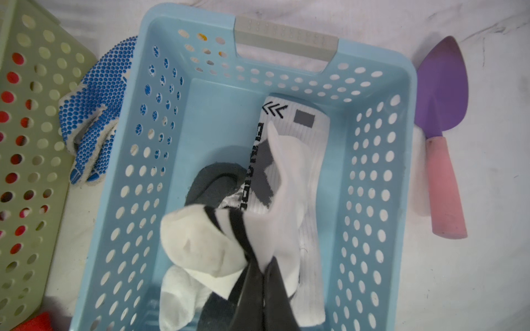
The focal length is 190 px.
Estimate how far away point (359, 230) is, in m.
0.173
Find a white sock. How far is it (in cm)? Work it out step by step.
Pixel: (185, 294)
Edges: (161, 291), (193, 316)
Size in the image = √((193 - 161)² + (316 - 291)²) = 41 px
Actual size ≈ 3.6 cm
Distance = focal length · actual size / size in the image = 190 · 3.6 / 41 = 16.7 cm
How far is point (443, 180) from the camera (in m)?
0.199
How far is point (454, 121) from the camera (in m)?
0.225
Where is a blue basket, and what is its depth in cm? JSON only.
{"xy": [194, 129], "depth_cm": 21.0}
